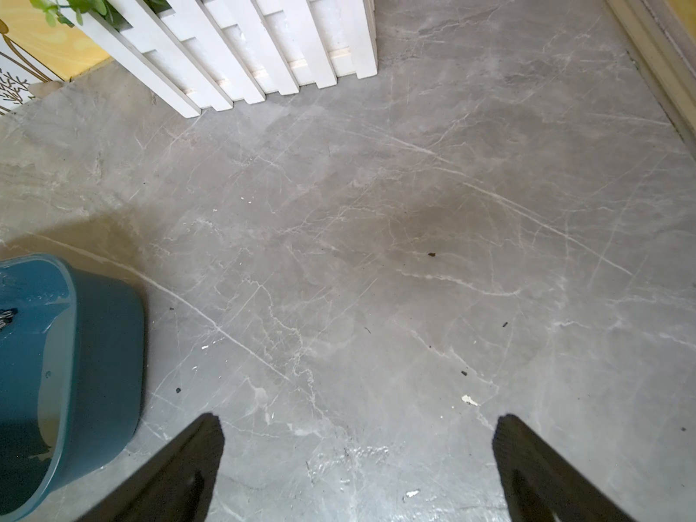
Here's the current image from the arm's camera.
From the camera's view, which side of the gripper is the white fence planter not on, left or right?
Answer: right
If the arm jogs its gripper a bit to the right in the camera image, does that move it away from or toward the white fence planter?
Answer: away from
